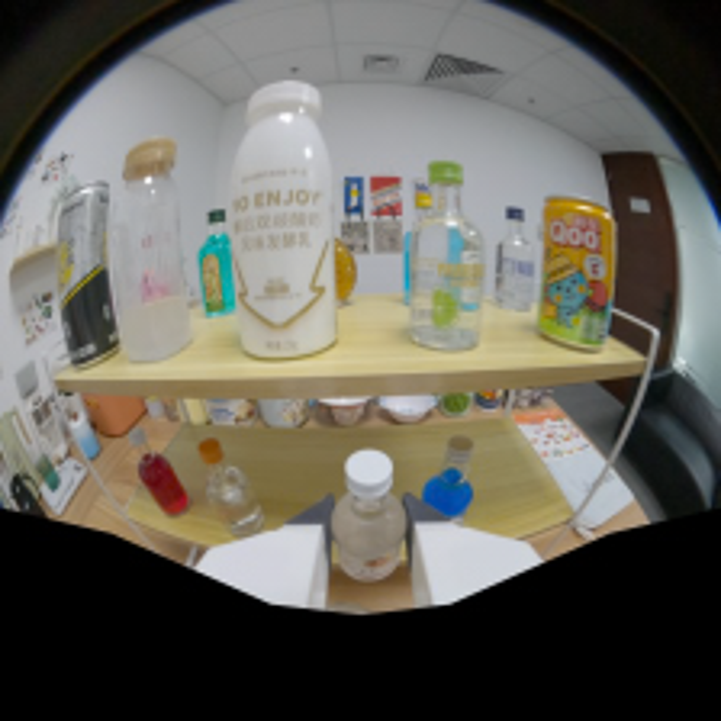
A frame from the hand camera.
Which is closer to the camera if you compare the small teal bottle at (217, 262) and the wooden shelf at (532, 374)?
Pretty sure it's the wooden shelf.

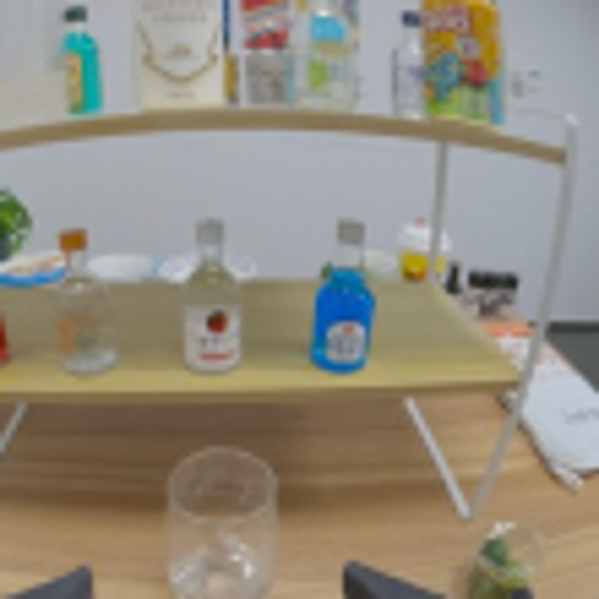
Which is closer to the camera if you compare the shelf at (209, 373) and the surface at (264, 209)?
Pretty sure it's the shelf at (209, 373).

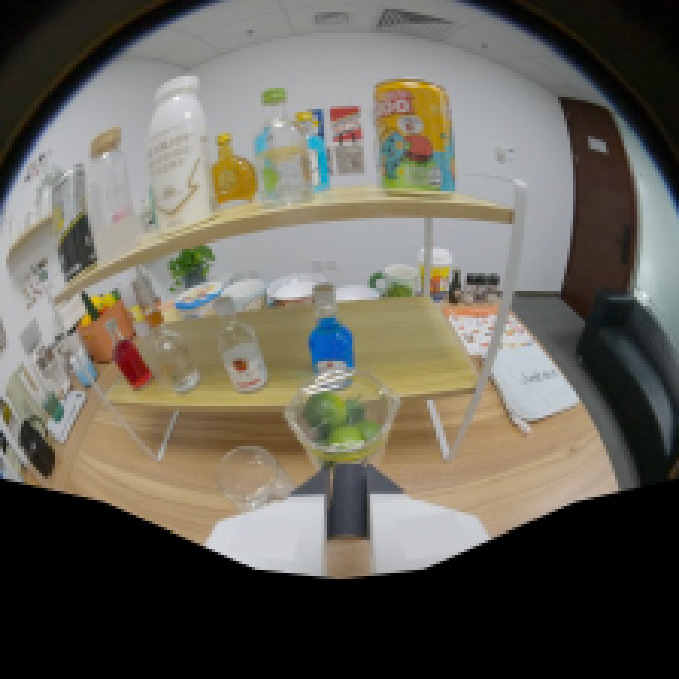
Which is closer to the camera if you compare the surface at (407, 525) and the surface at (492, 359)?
Pretty sure it's the surface at (407, 525).

